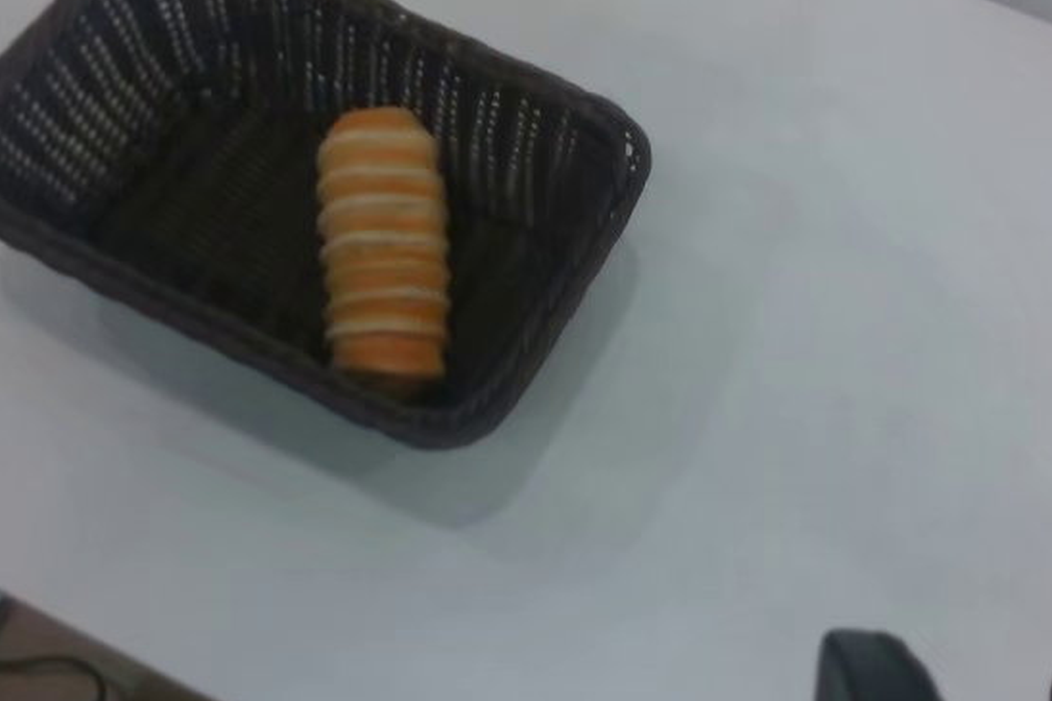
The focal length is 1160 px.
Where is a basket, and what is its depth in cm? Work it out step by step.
Position in the image: (624, 166)
Opposite edges: (24, 30), (576, 309)
Span in the image = √((576 − 24)² + (309 − 30)²) = 619 px
Physical span ≈ 29.7 cm
Distance from the camera = focal length × physical span / span in the image = 1160 × 29.7 / 619 = 55.7 cm
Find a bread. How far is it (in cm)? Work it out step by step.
Position in the image: (386, 242)
Opposite edges: (322, 254), (448, 250)
Span in the image = √((448 − 322)² + (254 − 250)²) = 126 px
Physical span ≈ 6.1 cm
Distance from the camera = focal length × physical span / span in the image = 1160 × 6.1 / 126 = 56.2 cm
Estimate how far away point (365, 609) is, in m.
0.540
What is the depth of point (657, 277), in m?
0.620
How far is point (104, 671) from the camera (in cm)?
142.4
